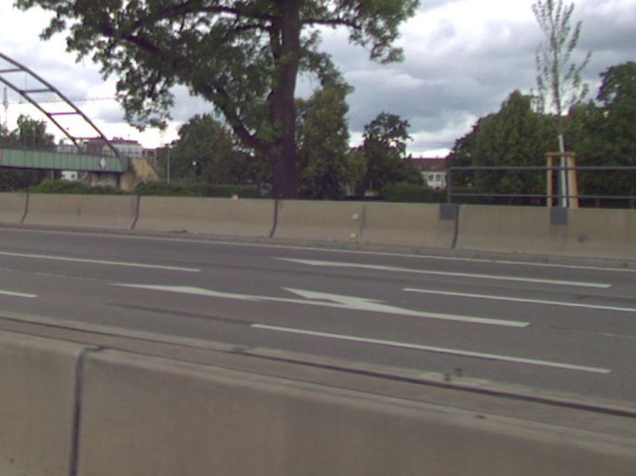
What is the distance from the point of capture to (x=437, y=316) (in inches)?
372

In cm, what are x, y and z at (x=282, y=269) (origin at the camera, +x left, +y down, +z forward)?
(52, 44, 1287)

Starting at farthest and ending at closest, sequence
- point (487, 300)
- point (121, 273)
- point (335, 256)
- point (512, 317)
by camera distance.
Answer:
point (335, 256), point (121, 273), point (487, 300), point (512, 317)

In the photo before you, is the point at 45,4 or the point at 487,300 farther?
the point at 45,4

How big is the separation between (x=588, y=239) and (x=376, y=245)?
3.20 meters

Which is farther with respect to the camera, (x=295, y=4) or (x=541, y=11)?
(x=295, y=4)

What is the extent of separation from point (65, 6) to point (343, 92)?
859 cm

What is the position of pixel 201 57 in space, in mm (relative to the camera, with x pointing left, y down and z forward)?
(3227, -4922, 25041)

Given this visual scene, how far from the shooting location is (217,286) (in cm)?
1122

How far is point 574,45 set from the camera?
21408mm

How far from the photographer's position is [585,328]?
905cm

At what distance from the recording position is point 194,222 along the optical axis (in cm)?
1858

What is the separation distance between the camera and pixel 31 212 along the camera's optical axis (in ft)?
68.4

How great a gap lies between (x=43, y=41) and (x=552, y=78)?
13740mm

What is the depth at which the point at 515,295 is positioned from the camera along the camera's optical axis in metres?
11.0

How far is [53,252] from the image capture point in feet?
48.6

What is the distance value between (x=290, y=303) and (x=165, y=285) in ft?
6.63

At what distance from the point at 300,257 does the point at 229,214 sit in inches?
155

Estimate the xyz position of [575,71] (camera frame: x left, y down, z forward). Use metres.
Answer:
(-5.51, -3.64, 21.60)

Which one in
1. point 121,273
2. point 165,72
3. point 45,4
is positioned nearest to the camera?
point 121,273

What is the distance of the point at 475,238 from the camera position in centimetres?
1590

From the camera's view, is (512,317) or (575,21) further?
(575,21)

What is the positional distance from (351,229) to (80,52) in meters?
17.8
